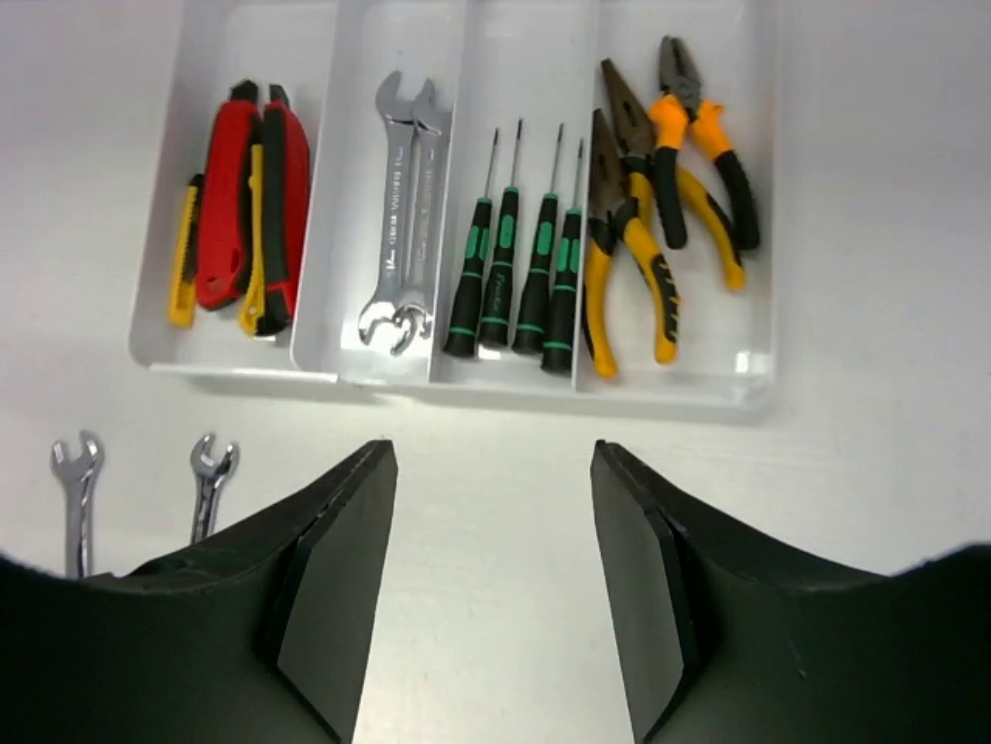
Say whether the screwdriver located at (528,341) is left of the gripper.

no

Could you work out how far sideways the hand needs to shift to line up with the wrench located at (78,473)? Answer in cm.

left: 27 cm

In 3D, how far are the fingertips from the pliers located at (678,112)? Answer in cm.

29 cm

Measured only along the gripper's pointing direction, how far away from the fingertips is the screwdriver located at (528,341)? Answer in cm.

16 cm

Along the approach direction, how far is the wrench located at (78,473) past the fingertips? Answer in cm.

12 cm

